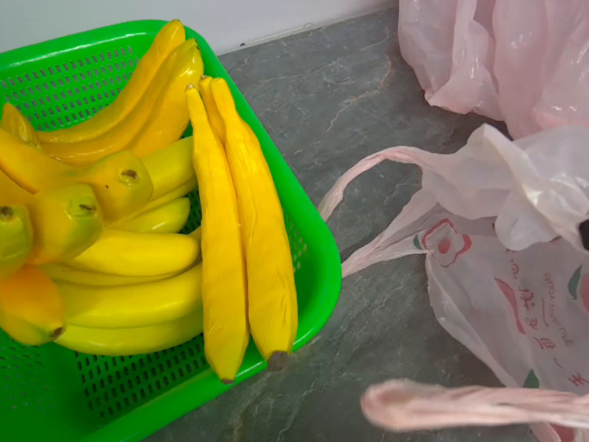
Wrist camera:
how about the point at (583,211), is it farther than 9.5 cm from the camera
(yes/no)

Yes

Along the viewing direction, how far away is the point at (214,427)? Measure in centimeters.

31.4 cm.

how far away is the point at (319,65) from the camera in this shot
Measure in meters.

Roughly 0.575 m from the viewpoint.

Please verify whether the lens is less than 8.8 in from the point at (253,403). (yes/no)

No

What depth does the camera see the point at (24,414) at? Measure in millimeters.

I'd estimate 270 mm.

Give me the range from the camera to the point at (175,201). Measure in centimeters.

33.1 cm.

